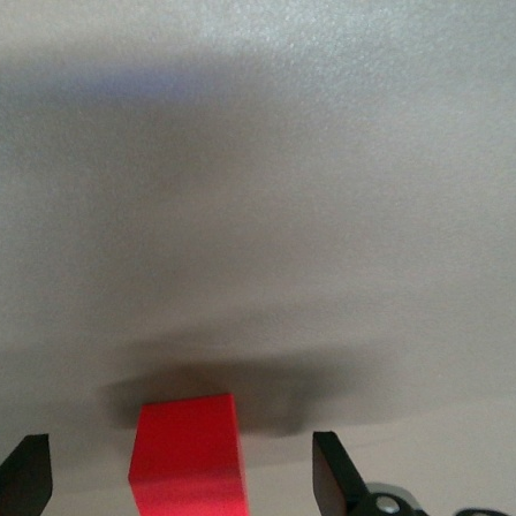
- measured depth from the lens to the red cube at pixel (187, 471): 5 inches.
